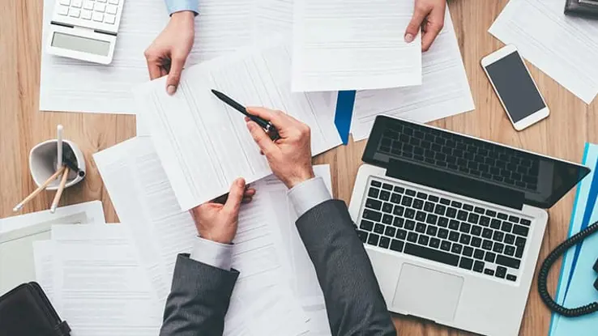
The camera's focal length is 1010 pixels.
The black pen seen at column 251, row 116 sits 162 cm from the camera.
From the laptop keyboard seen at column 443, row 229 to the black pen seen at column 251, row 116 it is 36 cm.
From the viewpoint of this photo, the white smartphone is 168 cm away.
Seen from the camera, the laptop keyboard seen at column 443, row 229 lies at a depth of 165 cm.
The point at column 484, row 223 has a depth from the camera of 165 cm.
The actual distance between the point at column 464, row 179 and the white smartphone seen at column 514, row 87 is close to 18 cm.
